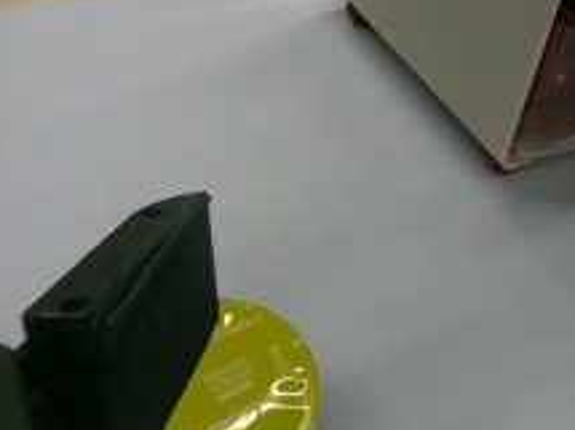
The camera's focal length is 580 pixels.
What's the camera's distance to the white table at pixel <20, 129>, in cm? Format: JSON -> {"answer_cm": 26.5}
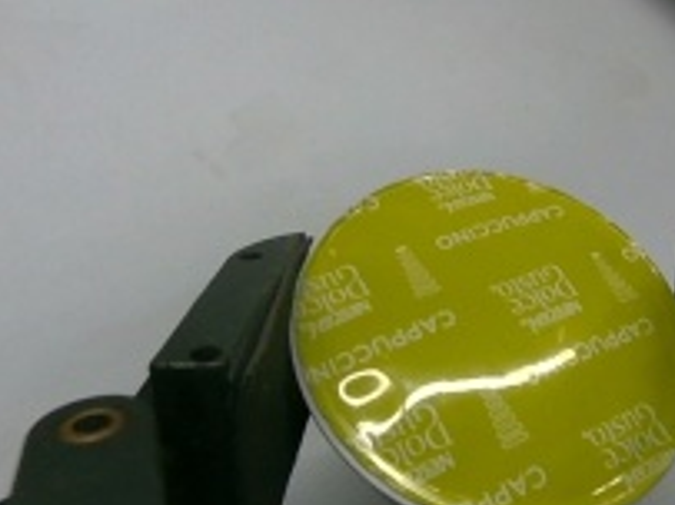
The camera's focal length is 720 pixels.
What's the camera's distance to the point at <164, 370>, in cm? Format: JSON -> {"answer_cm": 7.3}
